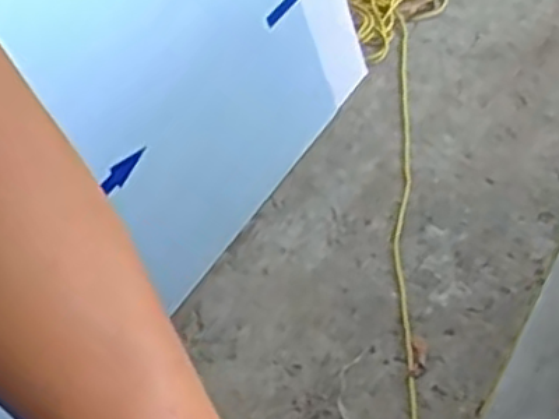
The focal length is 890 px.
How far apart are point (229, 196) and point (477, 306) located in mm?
640

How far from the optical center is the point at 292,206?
169.3 centimetres

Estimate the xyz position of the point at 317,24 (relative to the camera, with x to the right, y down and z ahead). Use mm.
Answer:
(79, -357, 1762)

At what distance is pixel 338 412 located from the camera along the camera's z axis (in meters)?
1.351

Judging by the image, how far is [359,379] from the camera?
1391 millimetres

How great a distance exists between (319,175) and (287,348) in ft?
1.467

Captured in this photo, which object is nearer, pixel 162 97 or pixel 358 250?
pixel 358 250

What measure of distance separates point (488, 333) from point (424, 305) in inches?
5.01

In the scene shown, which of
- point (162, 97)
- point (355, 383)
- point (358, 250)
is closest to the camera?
point (355, 383)

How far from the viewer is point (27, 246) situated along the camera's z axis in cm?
32.6

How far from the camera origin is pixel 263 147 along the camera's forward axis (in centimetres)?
187.4

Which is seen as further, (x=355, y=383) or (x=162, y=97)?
(x=162, y=97)

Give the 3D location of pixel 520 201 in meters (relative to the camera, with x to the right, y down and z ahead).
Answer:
(0.452, -0.015, 1.633)

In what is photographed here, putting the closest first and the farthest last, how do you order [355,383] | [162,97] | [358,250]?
[355,383]
[358,250]
[162,97]

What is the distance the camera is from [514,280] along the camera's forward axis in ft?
4.947

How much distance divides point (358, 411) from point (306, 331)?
17.0cm

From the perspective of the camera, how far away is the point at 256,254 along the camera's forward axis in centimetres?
159.7

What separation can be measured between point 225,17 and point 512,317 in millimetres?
805

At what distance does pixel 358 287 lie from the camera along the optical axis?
1.531m

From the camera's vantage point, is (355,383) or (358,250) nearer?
(355,383)

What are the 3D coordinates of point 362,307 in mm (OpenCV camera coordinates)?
(141, 167, 1492)

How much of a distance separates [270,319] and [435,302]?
278mm

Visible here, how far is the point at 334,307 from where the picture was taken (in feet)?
4.917
